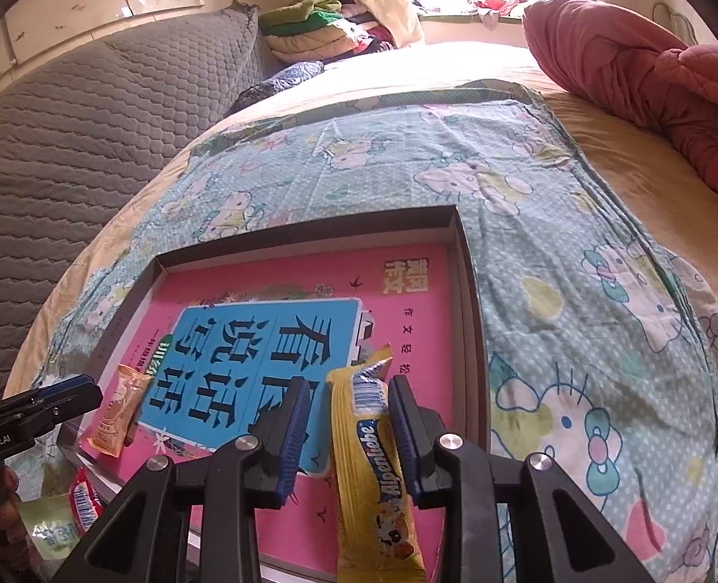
Find the distance between pixel (263, 363) and the camera.
Answer:
Roughly 17.9 centimetres.
From this vantage point, how far off is pixel (283, 200)?
Answer:
Roughly 32.1 centimetres.
Which is nearer to us in this shot, pixel (335, 116) or pixel (537, 172)?
Answer:
Pixel (537, 172) is closest.
Is pixel (419, 536) further back in the scene than pixel (363, 113)? Yes or no?
Answer:
no
